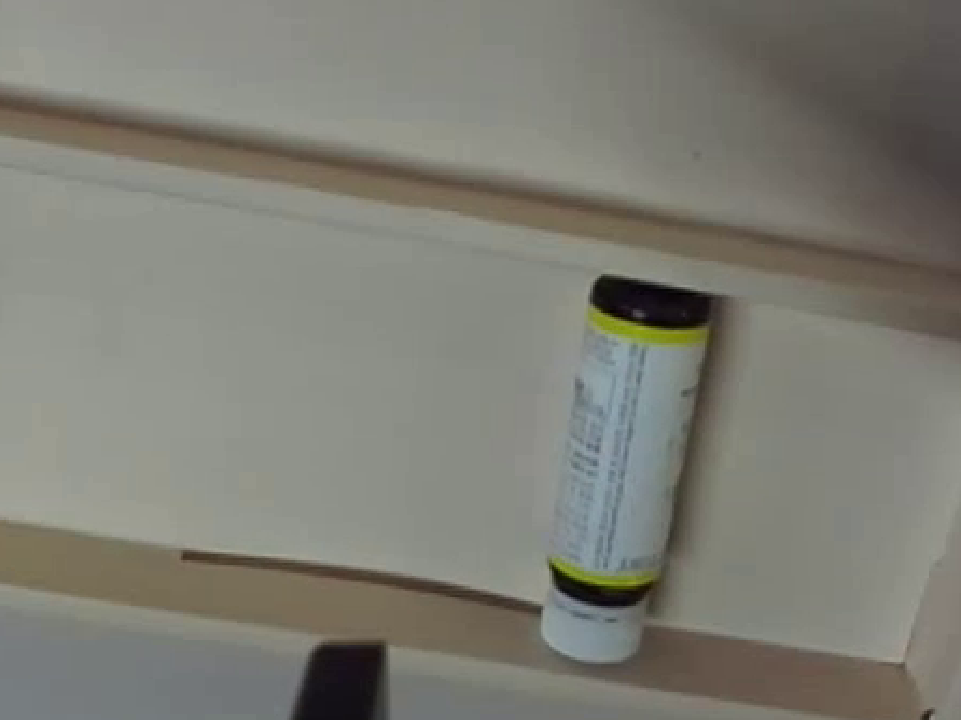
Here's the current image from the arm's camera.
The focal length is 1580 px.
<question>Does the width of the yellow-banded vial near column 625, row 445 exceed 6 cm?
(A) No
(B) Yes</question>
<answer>A</answer>
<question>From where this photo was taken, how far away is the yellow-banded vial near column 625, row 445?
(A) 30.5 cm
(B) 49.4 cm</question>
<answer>A</answer>
